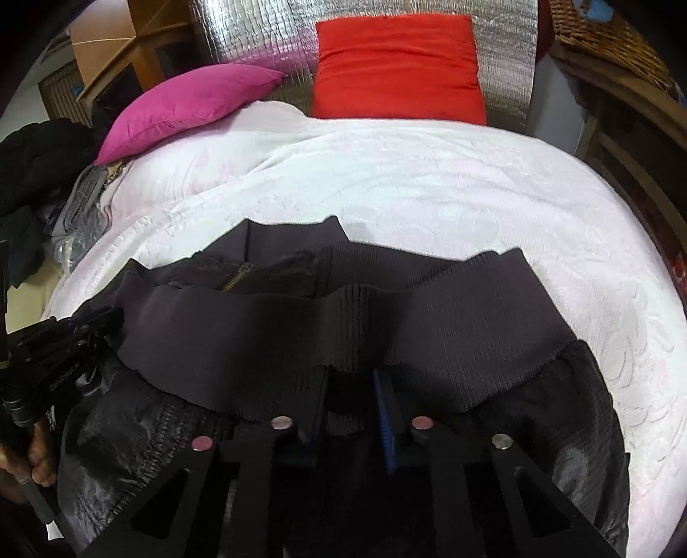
Pixel (216, 241) is it farther from camera than pixel (433, 324)?

Yes.

What is the depth value of pixel (345, 180)? Report lengths in centimeters. Roughly is fine. Digits only.

29

Please compute the straight-line distance between pixel (216, 241) and pixel (455, 132). Report lengths in centimeters. Roughly is fine. Digits only.

40

Work out whether pixel (492, 422) or pixel (455, 132) is the more distant one.

pixel (455, 132)

